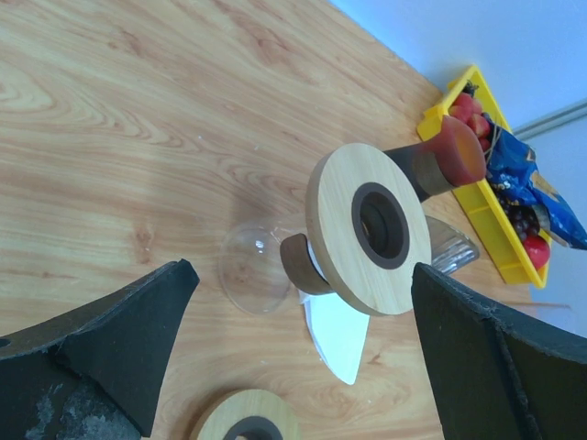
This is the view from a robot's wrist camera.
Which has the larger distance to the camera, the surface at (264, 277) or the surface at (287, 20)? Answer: surface at (287, 20)
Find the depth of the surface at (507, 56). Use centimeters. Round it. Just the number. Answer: 73
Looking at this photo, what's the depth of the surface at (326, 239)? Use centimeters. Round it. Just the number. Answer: 23
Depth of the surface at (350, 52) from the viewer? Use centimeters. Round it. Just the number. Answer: 59
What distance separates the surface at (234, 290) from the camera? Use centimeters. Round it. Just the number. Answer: 35
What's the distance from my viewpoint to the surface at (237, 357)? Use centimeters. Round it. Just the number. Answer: 33
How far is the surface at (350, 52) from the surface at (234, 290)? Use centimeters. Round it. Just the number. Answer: 42
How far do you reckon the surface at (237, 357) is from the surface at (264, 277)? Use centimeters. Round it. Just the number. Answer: 8
